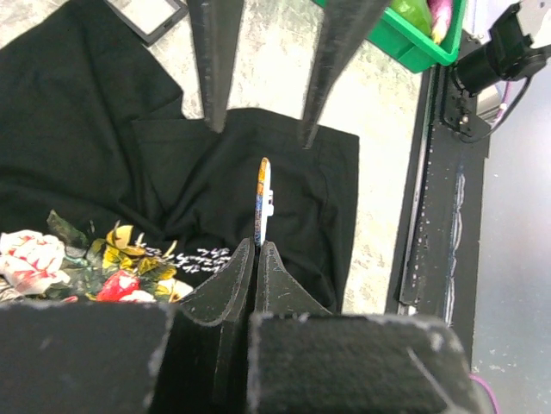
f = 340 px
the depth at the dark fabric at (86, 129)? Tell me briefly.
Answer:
The dark fabric at (86, 129) sits 315 millimeters from the camera.
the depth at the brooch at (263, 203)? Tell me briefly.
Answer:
The brooch at (263, 203) sits 135 millimeters from the camera.
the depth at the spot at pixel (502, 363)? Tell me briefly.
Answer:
The spot at pixel (502, 363) sits 484 millimeters from the camera.
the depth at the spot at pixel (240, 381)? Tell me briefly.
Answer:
The spot at pixel (240, 381) sits 70 millimeters from the camera.
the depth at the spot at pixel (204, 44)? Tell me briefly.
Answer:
The spot at pixel (204, 44) sits 112 millimeters from the camera.
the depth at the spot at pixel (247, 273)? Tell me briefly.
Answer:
The spot at pixel (247, 273) sits 104 millimeters from the camera.
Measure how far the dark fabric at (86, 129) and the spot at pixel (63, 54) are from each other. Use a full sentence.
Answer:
As the crow flies, the dark fabric at (86, 129) to the spot at pixel (63, 54) is 76 millimeters.
